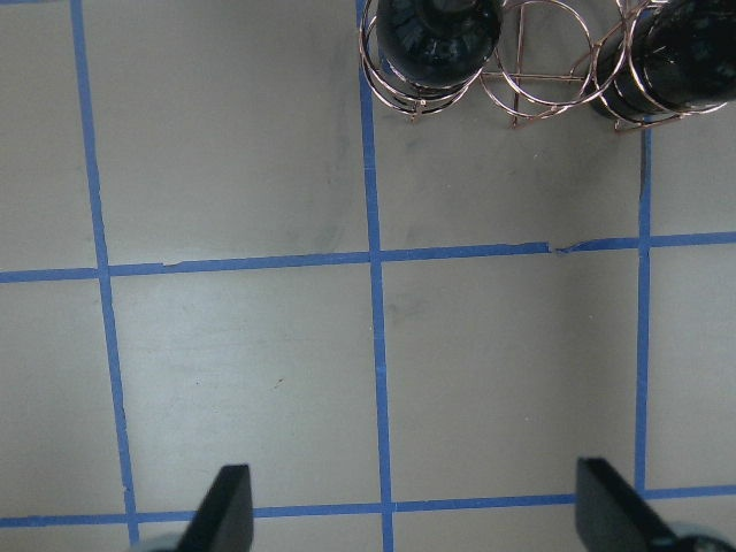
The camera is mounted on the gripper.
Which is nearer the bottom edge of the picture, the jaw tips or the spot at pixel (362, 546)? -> The spot at pixel (362, 546).
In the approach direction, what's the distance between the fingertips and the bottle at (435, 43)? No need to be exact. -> 14 cm.
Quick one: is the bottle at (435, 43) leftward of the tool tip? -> No.
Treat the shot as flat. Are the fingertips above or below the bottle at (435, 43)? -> Below.
